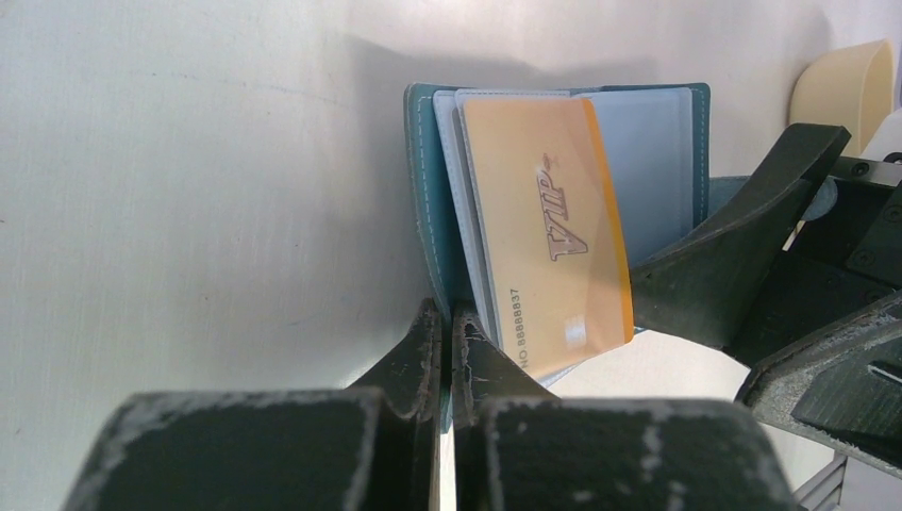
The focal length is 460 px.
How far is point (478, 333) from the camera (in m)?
0.113
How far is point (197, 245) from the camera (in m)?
0.109
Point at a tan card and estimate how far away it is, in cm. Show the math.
Position in the image: (552, 236)
Edge pixels: (529, 99), (574, 363)
Apparent span = √((574 - 529)² + (363 - 99)²) = 268 px
True span ≈ 8.4 cm
Depth = focal length · true span / apparent span = 460 · 8.4 / 268 = 14.4 cm
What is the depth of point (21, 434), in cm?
9.3
